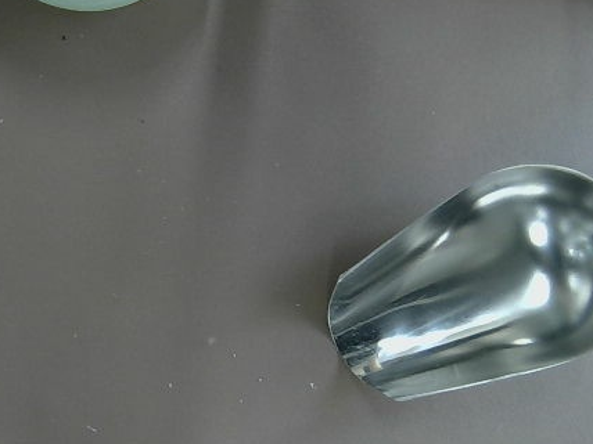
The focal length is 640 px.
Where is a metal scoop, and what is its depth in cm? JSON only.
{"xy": [491, 285], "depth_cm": 32.1}
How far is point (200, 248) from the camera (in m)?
0.35
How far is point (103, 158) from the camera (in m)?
0.35
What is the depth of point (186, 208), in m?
0.35
